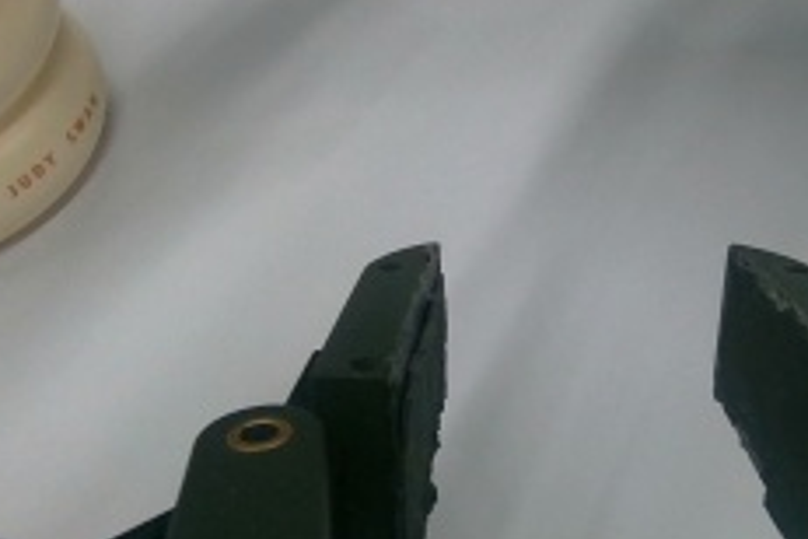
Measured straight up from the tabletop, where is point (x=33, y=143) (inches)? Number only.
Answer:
1.1
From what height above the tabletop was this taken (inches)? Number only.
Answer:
7.1
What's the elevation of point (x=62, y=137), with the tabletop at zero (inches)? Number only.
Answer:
0.9
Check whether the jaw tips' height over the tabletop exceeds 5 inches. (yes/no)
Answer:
No
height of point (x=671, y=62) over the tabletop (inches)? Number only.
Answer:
0.0
